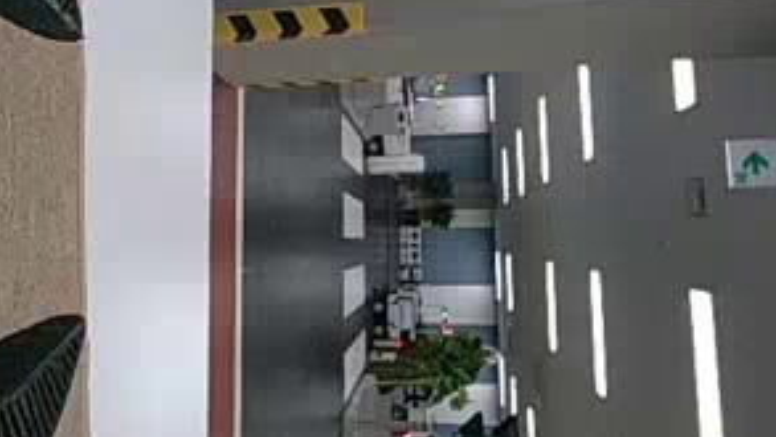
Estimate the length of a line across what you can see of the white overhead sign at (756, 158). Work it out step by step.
Physical size ~ 22.4 cm
Opposite edges: (756, 139), (756, 186)
Size in pixels = 186 - 139 = 47 px
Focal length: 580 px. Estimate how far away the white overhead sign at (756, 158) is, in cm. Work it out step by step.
Depth = focal length * physical size / size in pixels = 580 * 22.4 / 47 = 276.4 cm
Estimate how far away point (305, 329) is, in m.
4.78
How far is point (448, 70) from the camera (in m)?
2.79
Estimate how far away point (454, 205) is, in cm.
1031.2
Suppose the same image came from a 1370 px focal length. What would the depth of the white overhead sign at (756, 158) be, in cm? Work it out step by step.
Depth = focal length * physical size / size in pixels = 1370 * 22.4 / 47 = 652.9 cm
